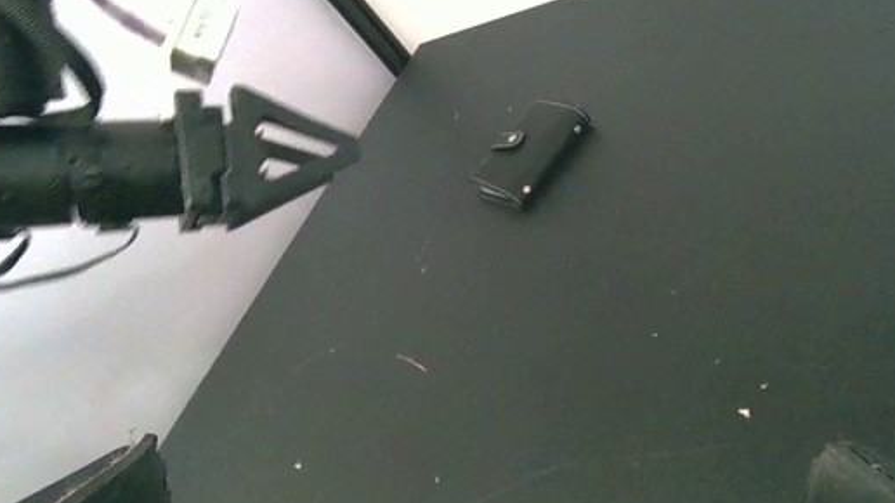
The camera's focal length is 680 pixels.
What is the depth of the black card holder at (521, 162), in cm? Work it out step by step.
True span ~ 11.2 cm
Opposite edges: (492, 200), (567, 104)
Apparent span = sqrt((567 - 492)**2 + (200 - 104)**2) = 122 px
Depth = focal length * true span / apparent span = 680 * 11.2 / 122 = 62.4 cm
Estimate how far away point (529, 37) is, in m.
0.795
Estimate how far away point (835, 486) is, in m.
0.087
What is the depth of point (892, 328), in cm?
34.5
